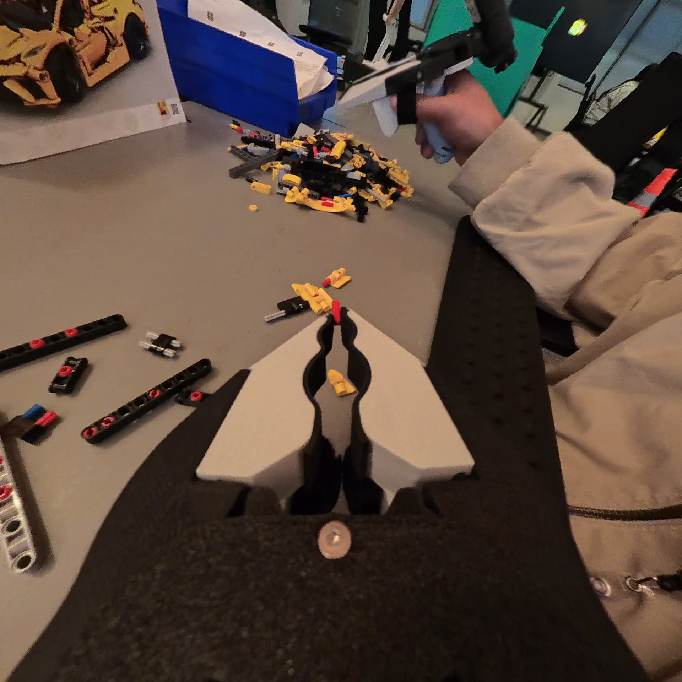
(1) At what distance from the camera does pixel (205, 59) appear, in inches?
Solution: About 17.3 in.
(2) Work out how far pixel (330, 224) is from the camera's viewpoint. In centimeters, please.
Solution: 35.0 cm or so.
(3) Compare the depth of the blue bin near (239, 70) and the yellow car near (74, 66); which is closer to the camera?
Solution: It's the yellow car.
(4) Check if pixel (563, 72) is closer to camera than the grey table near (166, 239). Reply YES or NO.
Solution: NO
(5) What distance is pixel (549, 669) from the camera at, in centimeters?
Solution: Its depth is about 3.7 cm.
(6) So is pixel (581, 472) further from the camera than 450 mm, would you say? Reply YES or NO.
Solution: NO
